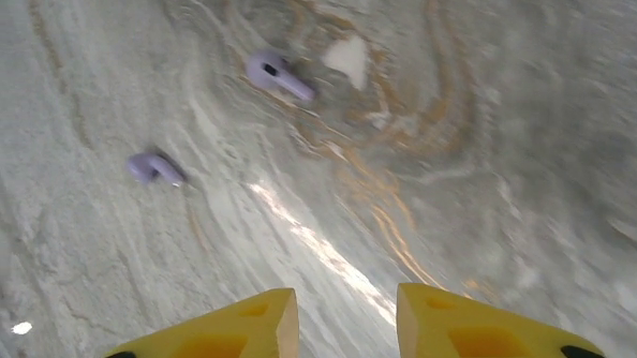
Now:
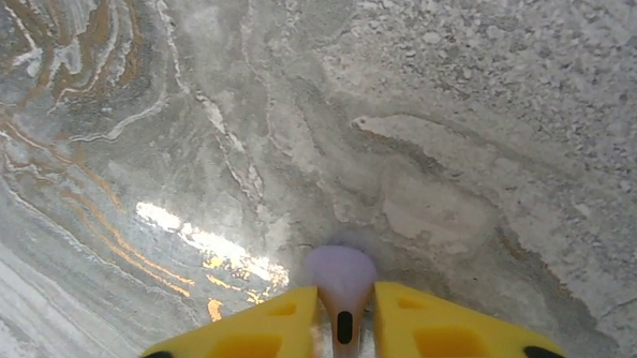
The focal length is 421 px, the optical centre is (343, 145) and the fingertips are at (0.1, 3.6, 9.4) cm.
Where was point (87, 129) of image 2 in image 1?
[406, 172]
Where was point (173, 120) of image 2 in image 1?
[471, 183]
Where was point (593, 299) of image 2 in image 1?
out of view
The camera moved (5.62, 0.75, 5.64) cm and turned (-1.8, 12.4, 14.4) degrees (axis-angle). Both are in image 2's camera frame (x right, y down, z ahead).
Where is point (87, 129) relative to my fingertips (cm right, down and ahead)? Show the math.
In image 1: (406, 172)
Lens distortion: small
Without the rotation = (406, 172) rotated by (1.8, -12.4, -14.4) degrees = (318, 154)
Shift in x = 318 - 87 = 231 px
Pixels from centre = 318 - 343 = -25 px
Depth = (focal length * move right - pixels from centre * move ahead) / shift = (421 * 5.62 - (-25) * 5.64) / 231 = (2366.02 - (-141)) / 231 = 2507.02 / 231 = 10.9 cm
Right of the camera = (x - centre x) * depth / focal length = (87 - 343) * 10.9 / 421 = -6.6 cm
Down from the camera = (y - centre y) * depth / focal length = (129 - 145) * 10.9 / 421 = -0.4 cm
Offset = (right, down, depth) - fingertips = (-6.6, -0.4, 10.9) - (0.1, 3.6, 9.4) = (-6.7, -4.0, 1.5) cm
If I closed now, would that point be between the fingertips? no
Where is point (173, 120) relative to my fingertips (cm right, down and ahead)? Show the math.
In image 1: (471, 183)
Lens distortion: small
Without the rotation = (471, 183) rotated by (1.8, -12.4, -14.4) degrees = (381, 148)
Shift in x = 381 - 173 = 208 px
Pixels from centre = 381 - 343 = 38 px
Depth = (focal length * move right - pixels from centre * move ahead) / shift = (421 * 5.62 - 38 * 5.64) / 208 = (2366.02 - 214.32) / 208 = 2151.7 / 208 = 10.3 cm
Right of the camera = (x - centre x) * depth / focal length = (173 - 343) * 10.3 / 421 = -4.2 cm
Down from the camera = (y - centre y) * depth / focal length = (120 - 145) * 10.3 / 421 = -0.6 cm
Offset = (right, down, depth) - fingertips = (-4.2, -0.6, 10.3) - (0.1, 3.6, 9.4) = (-4.3, -4.2, 0.9) cm
If I closed now, would that point be between the fingertips? no
